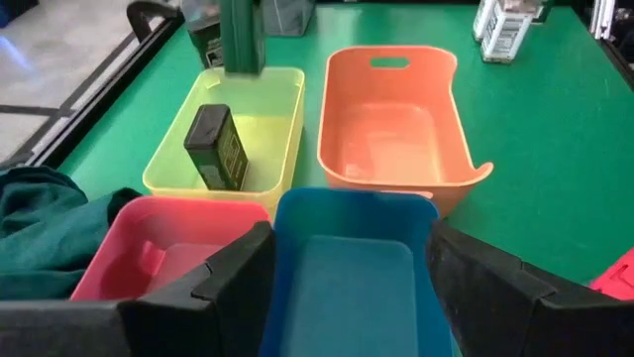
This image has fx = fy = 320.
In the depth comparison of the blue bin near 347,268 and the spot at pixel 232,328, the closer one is the spot at pixel 232,328.
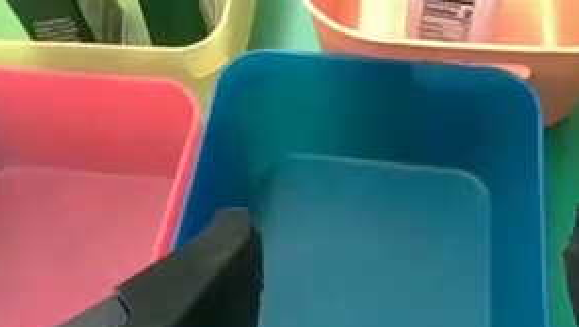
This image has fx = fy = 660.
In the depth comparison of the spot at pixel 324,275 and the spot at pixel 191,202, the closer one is the spot at pixel 191,202.
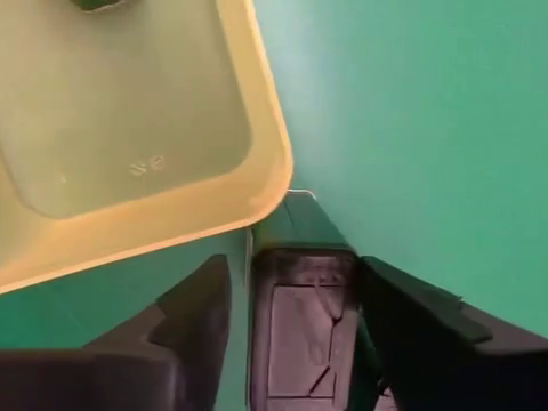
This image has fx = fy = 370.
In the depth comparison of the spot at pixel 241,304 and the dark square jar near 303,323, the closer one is the dark square jar near 303,323.
